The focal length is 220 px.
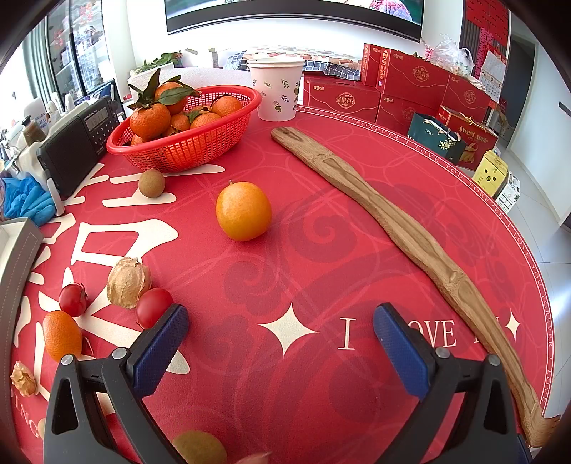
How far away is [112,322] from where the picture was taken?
10.6cm

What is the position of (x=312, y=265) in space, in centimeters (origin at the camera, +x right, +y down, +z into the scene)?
(2.0, 1.3, 13.3)

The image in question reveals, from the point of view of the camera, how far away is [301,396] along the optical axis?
0.089m

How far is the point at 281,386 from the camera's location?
3.63 inches

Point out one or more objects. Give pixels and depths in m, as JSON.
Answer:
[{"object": "red basket", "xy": [193, 146], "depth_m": 0.157}, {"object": "paper cup", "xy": [275, 91], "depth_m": 0.216}]

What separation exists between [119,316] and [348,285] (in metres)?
0.147

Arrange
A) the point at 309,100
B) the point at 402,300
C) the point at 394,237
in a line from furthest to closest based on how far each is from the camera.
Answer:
1. the point at 309,100
2. the point at 394,237
3. the point at 402,300

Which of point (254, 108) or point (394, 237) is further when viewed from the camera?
point (254, 108)

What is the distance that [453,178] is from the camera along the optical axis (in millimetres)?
198

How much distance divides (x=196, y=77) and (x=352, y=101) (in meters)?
1.051

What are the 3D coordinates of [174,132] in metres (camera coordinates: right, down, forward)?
(-0.106, -0.113, 0.182)

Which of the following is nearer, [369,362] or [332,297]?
[369,362]

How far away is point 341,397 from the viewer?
87 millimetres

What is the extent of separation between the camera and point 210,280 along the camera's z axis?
0.415ft

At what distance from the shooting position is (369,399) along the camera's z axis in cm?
8.5

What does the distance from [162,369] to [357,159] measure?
23.1cm

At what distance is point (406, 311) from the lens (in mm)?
113

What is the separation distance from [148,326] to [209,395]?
4.8cm
